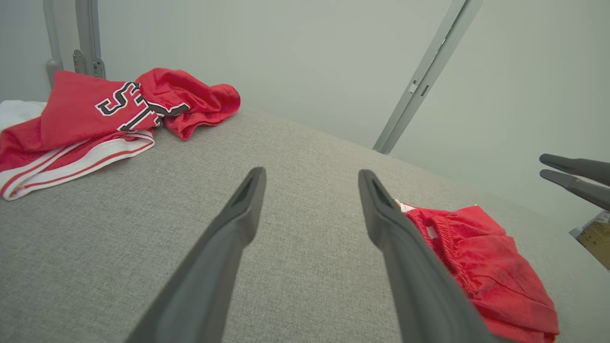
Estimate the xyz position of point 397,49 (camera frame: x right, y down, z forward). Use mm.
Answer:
(238, -296, 585)

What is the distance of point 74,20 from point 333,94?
0.660 m

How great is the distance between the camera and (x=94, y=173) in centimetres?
21.0

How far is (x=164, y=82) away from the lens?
12.37 inches

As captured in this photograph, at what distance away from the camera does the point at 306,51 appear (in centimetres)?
58.0

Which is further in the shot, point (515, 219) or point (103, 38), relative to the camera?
point (103, 38)

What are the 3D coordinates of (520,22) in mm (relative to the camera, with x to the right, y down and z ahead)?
(514, -341, 517)

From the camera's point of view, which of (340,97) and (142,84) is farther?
(340,97)

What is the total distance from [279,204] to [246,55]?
0.473 m

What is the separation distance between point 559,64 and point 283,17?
720 mm

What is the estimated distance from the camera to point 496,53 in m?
0.555

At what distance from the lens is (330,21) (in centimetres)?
54.2

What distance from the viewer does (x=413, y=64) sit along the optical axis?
60.7cm

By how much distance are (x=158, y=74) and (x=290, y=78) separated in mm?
364

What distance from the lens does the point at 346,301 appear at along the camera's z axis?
19.5 cm

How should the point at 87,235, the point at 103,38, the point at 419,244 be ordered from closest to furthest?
the point at 419,244
the point at 87,235
the point at 103,38

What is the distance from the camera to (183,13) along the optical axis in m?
0.519
